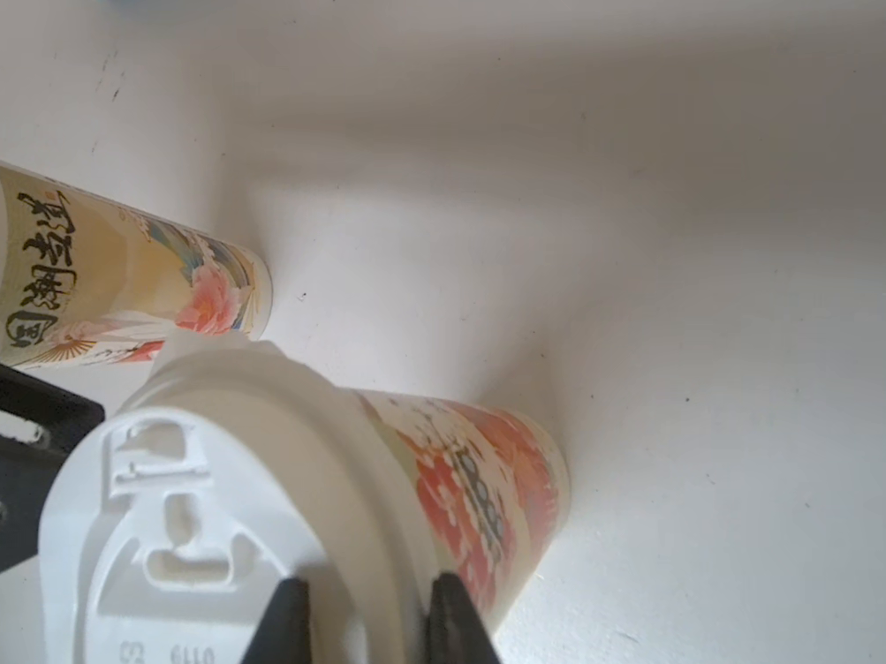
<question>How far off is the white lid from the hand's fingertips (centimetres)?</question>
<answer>~2.9 centimeters</answer>
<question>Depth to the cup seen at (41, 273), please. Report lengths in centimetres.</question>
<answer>~21.6 centimeters</answer>
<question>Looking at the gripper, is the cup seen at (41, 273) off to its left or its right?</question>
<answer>left</answer>
